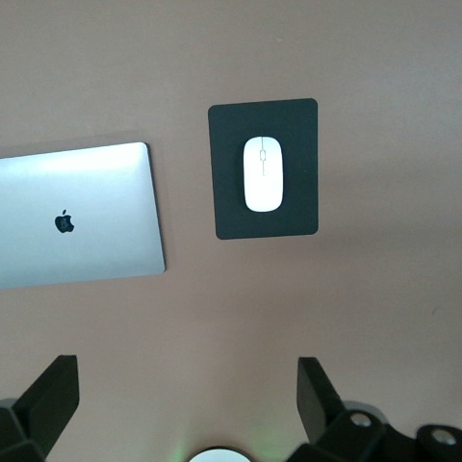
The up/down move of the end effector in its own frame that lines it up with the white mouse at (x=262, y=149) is 15.4 centimetres up.
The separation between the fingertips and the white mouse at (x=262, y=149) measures 43.9 centimetres.
